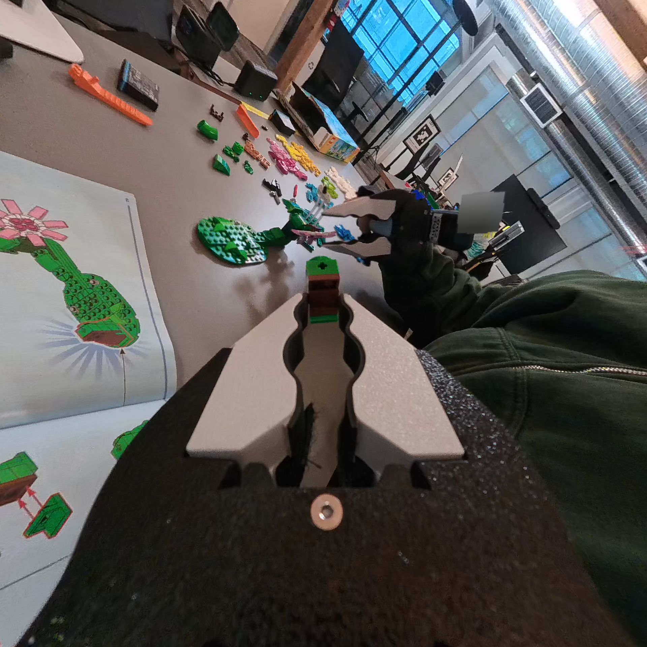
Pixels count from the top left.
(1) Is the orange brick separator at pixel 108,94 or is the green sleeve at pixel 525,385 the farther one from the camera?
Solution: orange brick separator
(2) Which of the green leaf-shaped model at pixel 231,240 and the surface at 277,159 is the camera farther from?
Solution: surface at 277,159
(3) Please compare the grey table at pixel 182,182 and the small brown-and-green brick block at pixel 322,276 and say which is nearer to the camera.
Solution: small brown-and-green brick block
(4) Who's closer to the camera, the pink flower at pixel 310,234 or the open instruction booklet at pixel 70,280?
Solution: open instruction booklet
